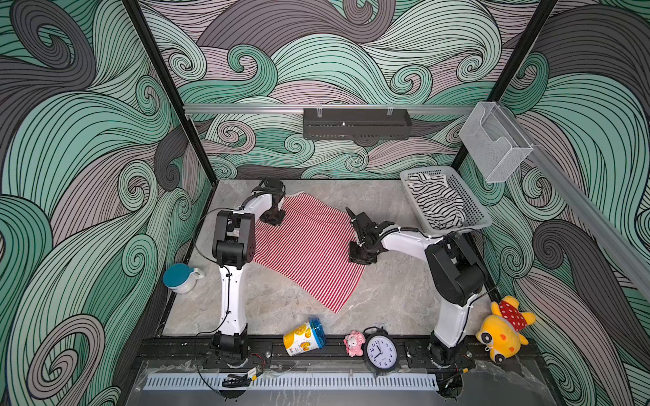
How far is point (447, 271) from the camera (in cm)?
49.8
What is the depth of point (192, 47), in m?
0.82
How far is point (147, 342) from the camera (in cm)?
78.7
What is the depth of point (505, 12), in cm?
73.8
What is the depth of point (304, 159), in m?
1.18
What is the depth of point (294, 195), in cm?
115.7
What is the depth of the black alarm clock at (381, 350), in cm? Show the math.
Opposite edges: (364, 353), (398, 346)
True size: about 10.5 cm
Size in the image = sqrt((398 - 364)^2 + (353 - 346)^2) = 35 px
Focal length: about 250 px
Depth = focal length * true size / size in the image = 250 * 10.5 / 35 = 75.0 cm
